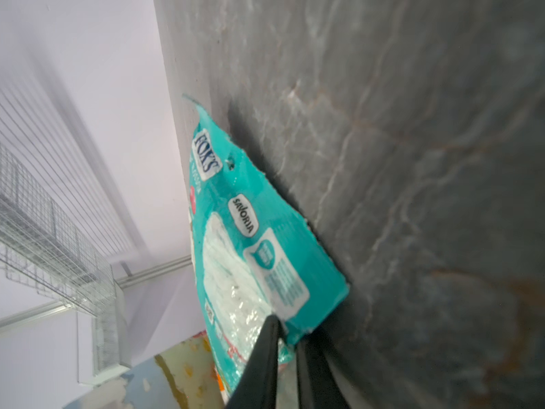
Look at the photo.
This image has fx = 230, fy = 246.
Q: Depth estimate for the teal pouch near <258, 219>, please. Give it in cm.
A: 9.0 cm
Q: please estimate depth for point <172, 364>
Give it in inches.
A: 17.0 in
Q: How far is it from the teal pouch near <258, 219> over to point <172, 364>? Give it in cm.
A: 46.6 cm
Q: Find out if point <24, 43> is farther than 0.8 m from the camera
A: no
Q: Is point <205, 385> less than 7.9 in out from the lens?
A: no
